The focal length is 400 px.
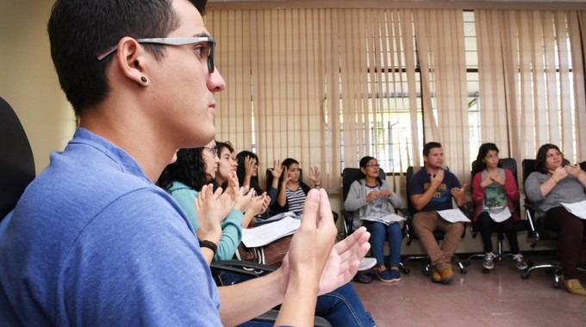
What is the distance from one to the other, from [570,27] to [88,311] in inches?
241

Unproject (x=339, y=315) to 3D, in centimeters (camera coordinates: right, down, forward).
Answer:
(16, 51, 135)

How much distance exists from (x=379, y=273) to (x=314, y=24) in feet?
9.67

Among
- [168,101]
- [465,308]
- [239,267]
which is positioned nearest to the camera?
[168,101]

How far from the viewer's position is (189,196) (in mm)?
1664

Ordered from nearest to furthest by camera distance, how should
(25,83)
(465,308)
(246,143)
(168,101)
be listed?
(168,101), (25,83), (465,308), (246,143)

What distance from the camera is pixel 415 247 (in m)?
4.73

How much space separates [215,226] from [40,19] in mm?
1763

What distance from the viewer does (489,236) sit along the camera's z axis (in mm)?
4078

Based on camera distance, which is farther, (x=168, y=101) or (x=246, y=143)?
(x=246, y=143)

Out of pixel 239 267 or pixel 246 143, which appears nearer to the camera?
pixel 239 267

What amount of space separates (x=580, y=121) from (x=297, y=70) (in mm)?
3454

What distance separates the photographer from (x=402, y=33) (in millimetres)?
4879

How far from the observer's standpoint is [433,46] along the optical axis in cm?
487

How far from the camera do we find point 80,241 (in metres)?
0.40

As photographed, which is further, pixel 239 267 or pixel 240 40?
pixel 240 40

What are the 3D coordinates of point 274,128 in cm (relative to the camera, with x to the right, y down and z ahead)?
(-22, -41, 475)

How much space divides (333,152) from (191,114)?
4.11 metres

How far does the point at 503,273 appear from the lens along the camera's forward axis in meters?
3.98

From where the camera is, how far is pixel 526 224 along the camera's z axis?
4031 millimetres

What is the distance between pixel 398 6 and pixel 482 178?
2.26m

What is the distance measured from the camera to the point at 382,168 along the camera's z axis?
4.70 metres

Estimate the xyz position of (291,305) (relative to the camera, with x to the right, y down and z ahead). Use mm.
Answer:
(-2, 207, 586)
